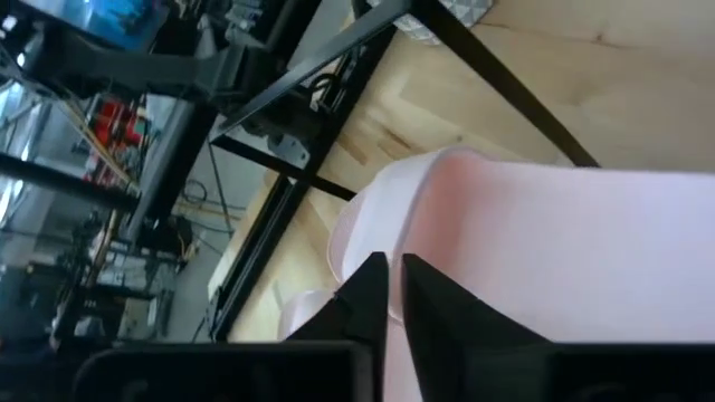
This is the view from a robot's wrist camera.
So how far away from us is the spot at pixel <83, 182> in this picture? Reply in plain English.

Close to 0.736 m.

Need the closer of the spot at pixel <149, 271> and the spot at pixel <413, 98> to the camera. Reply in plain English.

The spot at pixel <413, 98> is in front.

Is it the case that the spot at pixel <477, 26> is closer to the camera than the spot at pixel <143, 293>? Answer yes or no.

Yes.

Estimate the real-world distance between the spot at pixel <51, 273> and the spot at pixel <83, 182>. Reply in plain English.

Approximately 3.740 m.

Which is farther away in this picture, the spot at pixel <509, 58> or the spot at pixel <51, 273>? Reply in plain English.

The spot at pixel <51, 273> is deeper.

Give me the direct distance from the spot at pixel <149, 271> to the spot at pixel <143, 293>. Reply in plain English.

Looks like 0.233 m.

